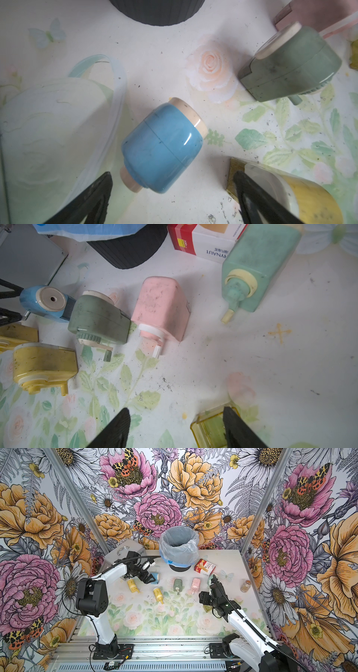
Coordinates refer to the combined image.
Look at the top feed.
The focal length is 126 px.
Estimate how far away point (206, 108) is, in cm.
19.4
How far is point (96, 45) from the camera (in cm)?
18.3
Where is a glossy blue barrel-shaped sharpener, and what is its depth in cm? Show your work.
Position in the image: (162, 145)
Edges: (136, 126), (185, 170)
Apparent size = √((185 − 136)² + (170 − 126)²) = 66 px
Actual size ≈ 5.3 cm
Distance from the camera = focal length × actual size / apparent size = 126 × 5.3 / 66 = 10.1 cm
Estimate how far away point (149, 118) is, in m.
0.105
